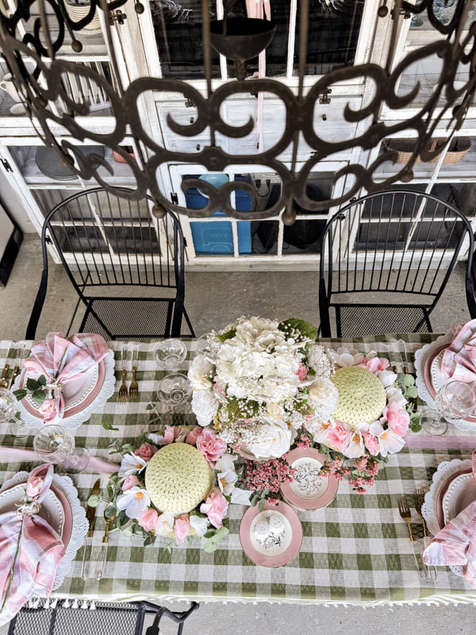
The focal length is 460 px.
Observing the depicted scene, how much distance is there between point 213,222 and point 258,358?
5.71 feet

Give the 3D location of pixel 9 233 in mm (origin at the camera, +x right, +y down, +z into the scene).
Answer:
(-1490, -547, 2977)

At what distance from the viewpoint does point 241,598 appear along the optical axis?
1.28 meters

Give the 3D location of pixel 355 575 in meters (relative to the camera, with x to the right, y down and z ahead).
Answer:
(0.33, 0.73, 1.29)

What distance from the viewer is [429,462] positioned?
145cm

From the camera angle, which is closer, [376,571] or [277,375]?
[277,375]

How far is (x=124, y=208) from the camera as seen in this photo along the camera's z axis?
2.60m

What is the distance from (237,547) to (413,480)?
0.58 metres

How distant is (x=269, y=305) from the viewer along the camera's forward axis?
283 centimetres

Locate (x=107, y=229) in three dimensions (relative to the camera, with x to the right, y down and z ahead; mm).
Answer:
(-798, -536, 2787)

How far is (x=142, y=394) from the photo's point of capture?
5.26 ft

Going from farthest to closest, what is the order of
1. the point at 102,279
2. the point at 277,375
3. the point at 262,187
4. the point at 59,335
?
the point at 102,279, the point at 262,187, the point at 59,335, the point at 277,375

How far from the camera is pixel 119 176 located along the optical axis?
2352 mm

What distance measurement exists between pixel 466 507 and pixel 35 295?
2.60 metres

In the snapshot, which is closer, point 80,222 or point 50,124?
point 50,124

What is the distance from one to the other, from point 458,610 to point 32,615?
179 centimetres

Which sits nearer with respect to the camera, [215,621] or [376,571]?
[376,571]

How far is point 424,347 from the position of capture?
1.64 meters

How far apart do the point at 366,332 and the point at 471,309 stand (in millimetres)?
478

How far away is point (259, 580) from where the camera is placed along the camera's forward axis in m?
1.29

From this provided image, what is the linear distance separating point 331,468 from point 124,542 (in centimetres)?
66

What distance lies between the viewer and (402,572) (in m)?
1.29

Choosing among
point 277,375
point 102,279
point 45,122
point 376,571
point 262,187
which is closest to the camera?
point 45,122
